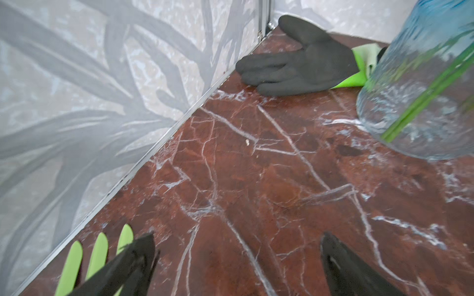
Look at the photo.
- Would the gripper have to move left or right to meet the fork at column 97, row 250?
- left
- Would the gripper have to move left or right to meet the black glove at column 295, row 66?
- right
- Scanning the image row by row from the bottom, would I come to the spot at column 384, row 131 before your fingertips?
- no
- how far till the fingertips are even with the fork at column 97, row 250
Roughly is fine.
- around 2 in
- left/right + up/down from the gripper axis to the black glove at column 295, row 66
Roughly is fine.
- right: 4 in, up: 3 in
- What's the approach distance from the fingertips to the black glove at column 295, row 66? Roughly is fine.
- around 9 in
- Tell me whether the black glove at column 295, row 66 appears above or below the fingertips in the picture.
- above
